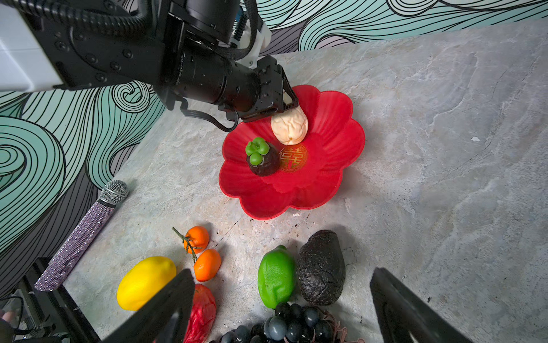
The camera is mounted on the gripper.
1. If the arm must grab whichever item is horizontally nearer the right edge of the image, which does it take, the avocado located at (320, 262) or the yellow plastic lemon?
the avocado
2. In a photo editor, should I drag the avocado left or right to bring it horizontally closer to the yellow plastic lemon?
left
